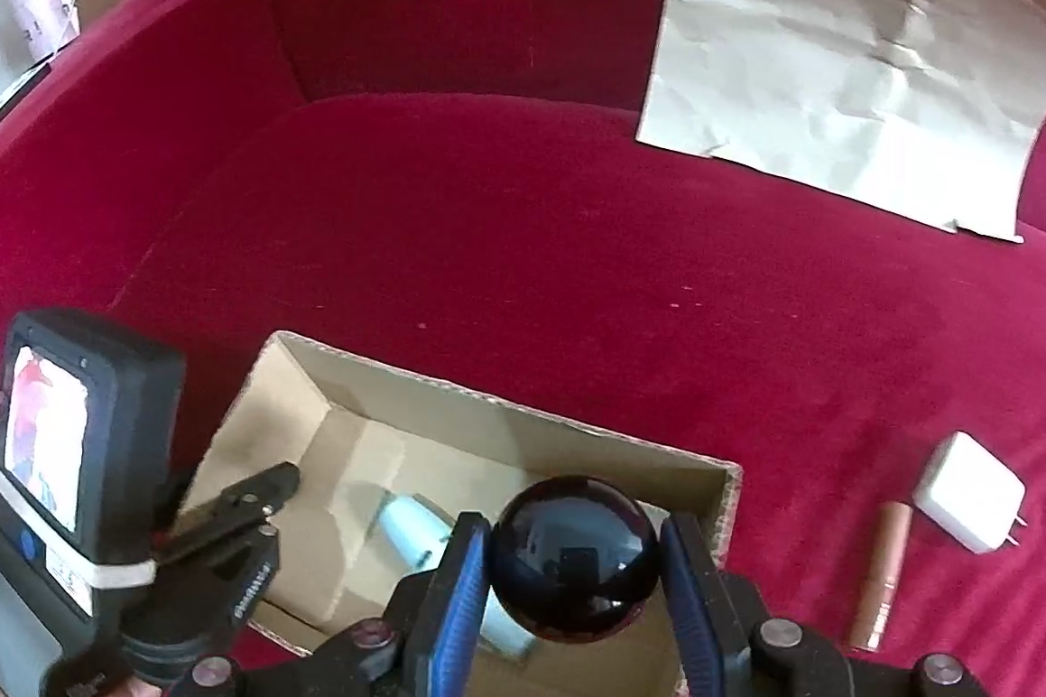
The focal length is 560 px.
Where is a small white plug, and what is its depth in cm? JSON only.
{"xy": [966, 493], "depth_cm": 21.8}
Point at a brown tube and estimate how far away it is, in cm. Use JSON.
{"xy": [891, 534], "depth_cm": 22.5}
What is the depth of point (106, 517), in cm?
10.9
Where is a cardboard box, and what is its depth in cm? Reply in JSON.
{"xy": [364, 428], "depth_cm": 27.5}
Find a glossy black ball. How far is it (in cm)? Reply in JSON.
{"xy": [575, 546], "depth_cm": 10.3}
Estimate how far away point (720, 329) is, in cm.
29.5
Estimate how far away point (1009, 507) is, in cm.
21.0
